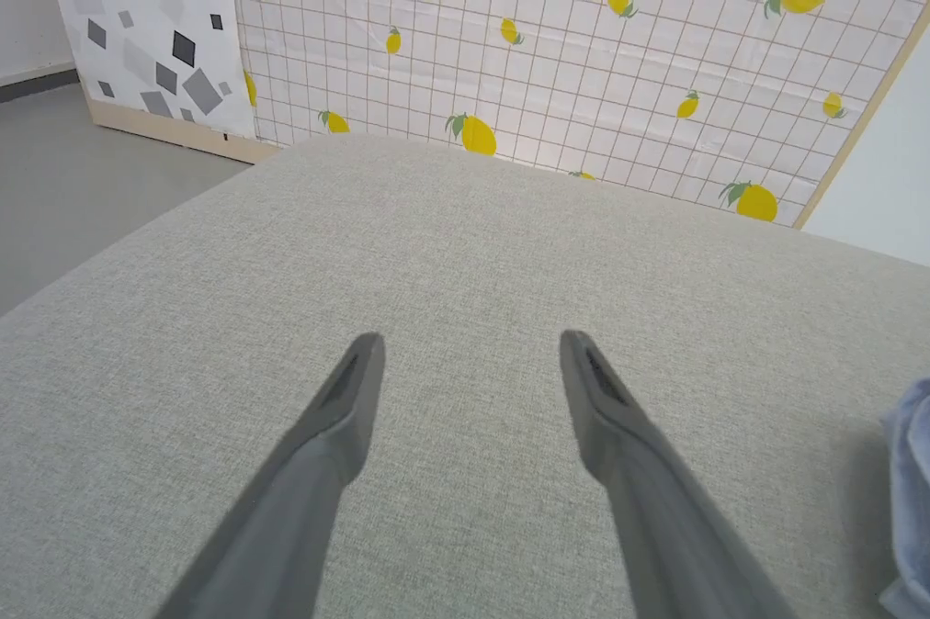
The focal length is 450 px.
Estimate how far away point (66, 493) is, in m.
0.18
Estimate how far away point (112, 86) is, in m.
1.16
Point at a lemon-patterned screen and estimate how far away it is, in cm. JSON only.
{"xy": [603, 83], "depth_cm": 84.5}
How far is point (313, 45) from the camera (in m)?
0.95
